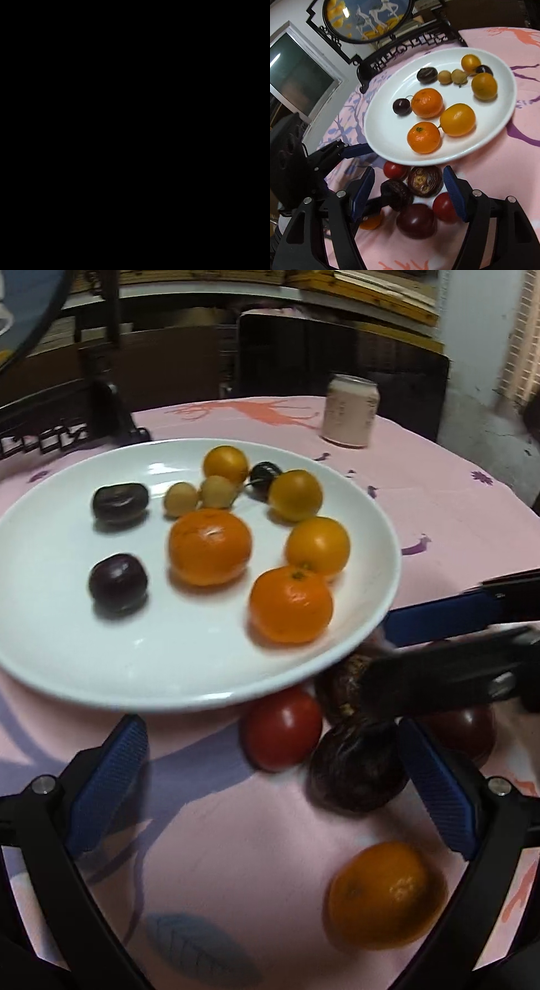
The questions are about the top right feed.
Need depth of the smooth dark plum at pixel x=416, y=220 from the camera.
9.2cm

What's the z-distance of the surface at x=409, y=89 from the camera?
25.7cm

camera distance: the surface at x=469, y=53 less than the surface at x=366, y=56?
Yep

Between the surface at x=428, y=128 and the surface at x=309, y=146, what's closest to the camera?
The surface at x=428, y=128

